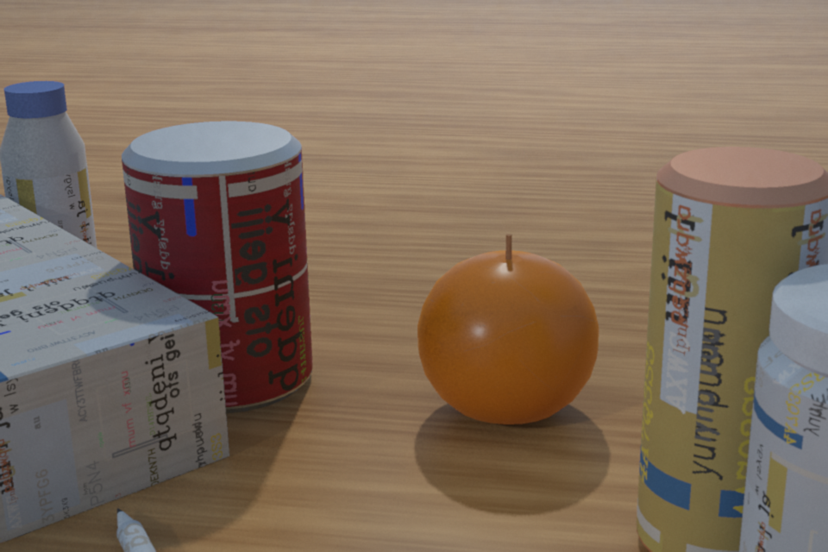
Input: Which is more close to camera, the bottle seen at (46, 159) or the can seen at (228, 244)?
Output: The can
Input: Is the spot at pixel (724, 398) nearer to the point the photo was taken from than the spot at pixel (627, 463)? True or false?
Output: True
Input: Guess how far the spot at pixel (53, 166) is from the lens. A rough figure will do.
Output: 621 mm
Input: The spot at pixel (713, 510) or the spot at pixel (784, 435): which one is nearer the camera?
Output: The spot at pixel (784, 435)
